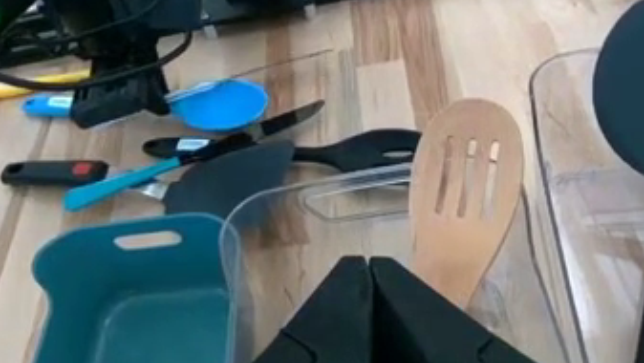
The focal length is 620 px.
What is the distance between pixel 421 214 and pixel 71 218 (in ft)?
1.060

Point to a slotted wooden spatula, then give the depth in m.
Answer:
(463, 193), 0.335 m

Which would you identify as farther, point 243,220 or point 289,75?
point 289,75

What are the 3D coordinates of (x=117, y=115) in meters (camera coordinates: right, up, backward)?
(-0.152, 0.049, -0.457)

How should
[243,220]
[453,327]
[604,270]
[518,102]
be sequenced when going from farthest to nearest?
[518,102] > [243,220] > [604,270] > [453,327]

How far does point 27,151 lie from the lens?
587mm

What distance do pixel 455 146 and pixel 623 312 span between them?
15.6 centimetres

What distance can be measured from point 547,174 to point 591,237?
0.059 meters

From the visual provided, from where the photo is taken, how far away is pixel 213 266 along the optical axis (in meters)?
0.428

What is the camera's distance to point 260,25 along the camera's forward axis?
636 millimetres

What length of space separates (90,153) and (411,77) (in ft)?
0.985

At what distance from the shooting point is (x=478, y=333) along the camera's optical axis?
73 mm

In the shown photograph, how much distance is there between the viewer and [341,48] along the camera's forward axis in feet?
1.936

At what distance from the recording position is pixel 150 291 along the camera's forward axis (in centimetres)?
44.9

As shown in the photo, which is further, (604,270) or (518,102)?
(518,102)

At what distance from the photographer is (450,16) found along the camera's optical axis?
0.586 m

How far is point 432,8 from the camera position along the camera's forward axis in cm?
59.9

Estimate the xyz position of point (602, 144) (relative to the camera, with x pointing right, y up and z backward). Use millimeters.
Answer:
(209, 28, -464)
